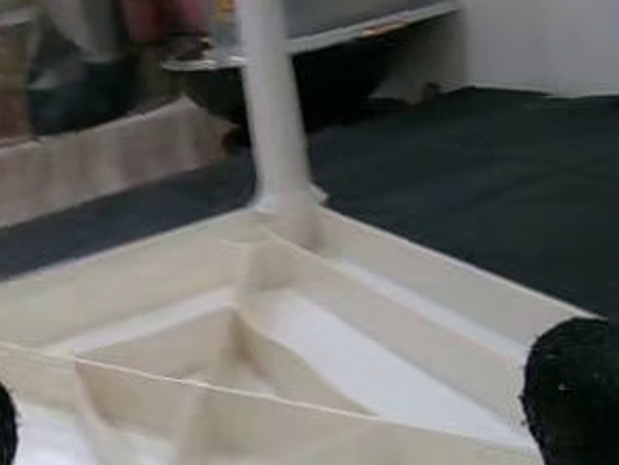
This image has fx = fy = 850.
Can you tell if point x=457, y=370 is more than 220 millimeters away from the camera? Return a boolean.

True

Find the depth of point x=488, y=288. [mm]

472 millimeters.

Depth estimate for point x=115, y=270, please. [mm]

574 millimeters.

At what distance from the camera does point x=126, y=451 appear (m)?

0.394 meters.

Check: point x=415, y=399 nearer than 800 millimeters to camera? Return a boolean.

True

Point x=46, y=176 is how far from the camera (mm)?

1350 millimeters.

